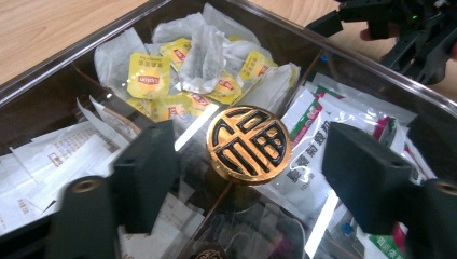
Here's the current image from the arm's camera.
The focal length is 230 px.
Comparing the small packet seen at <148, 80> with the small round brass-coloured disc seen at <248, 142>, the object at greater depth is the small packet.
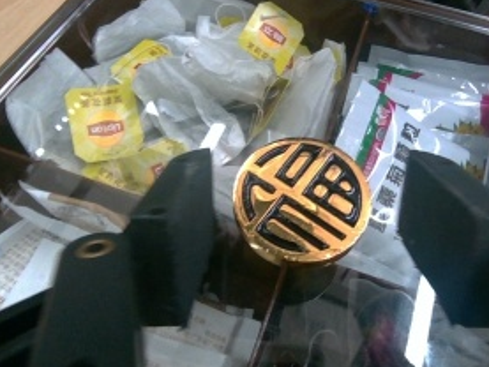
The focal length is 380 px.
Comparing the small packet seen at <101, 108> with the small round brass-coloured disc seen at <300, 198>, the object at greater depth is the small packet.
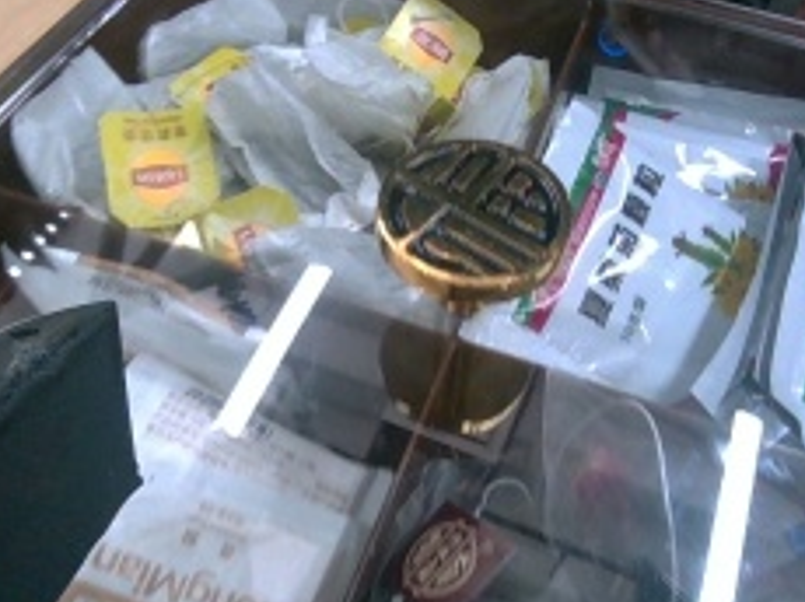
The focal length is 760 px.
Comparing the small packet seen at <155, 141> with the small round brass-coloured disc seen at <474, 208>, the object at greater depth is the small packet.
